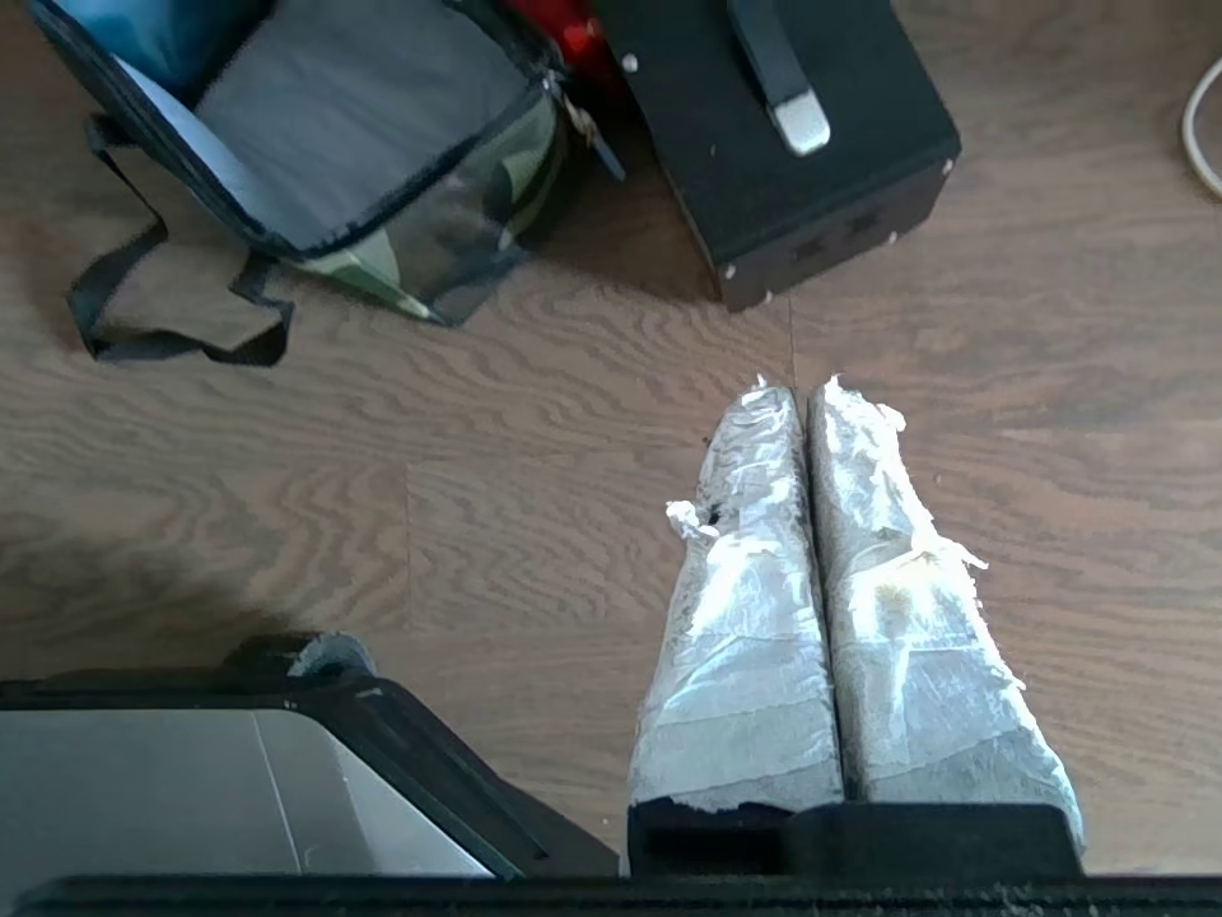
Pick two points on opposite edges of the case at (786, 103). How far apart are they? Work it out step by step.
Real size ≈ 16.7 cm
Opposite edges: (659, 160), (914, 47)
Size in the image = √((914 - 659)² + (160 - 47)²) = 279 px
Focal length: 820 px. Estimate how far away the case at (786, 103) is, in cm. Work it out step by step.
Depth = focal length × real size / size in the image = 820 × 16.7 / 279 = 49.1 cm
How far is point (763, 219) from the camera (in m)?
0.489
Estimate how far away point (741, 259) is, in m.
0.501
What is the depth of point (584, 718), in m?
0.615
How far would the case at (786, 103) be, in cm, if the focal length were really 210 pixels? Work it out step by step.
Depth = focal length × real size / size in the image = 210 × 16.7 / 279 = 12.6 cm
